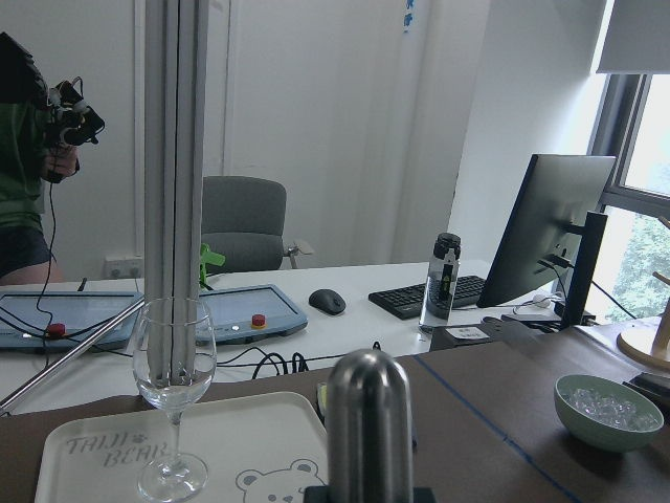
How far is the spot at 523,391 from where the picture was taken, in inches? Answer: around 30.0 inches
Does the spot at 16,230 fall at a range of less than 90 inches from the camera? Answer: yes
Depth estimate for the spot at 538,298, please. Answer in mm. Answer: around 1361 millimetres
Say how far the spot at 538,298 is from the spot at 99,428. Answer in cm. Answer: around 116.0 centimetres
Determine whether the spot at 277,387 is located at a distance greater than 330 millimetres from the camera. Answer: yes
